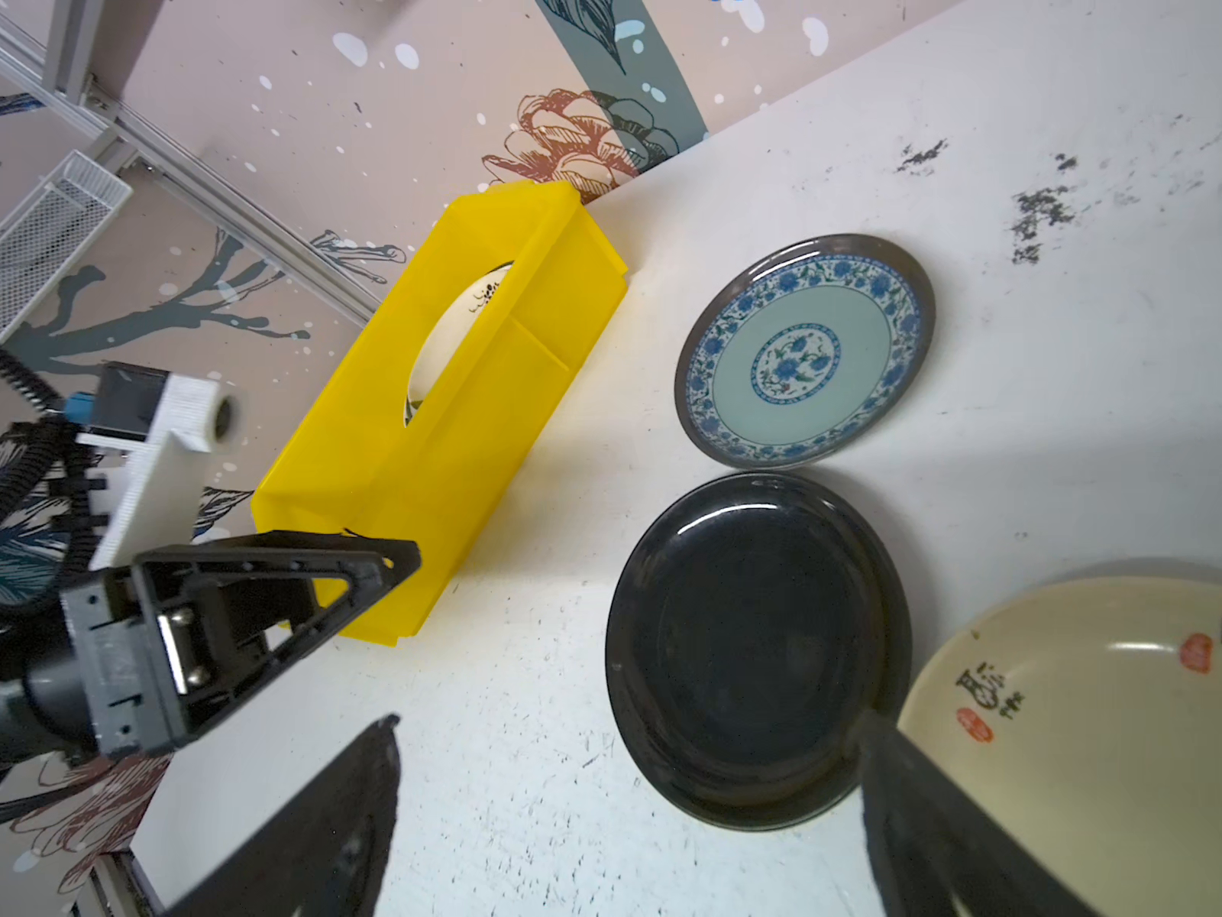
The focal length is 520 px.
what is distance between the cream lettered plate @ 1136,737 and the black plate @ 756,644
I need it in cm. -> That's roughly 13.1 centimetres.
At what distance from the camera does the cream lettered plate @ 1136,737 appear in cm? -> That's 16.6 centimetres.
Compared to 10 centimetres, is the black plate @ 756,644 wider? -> Yep
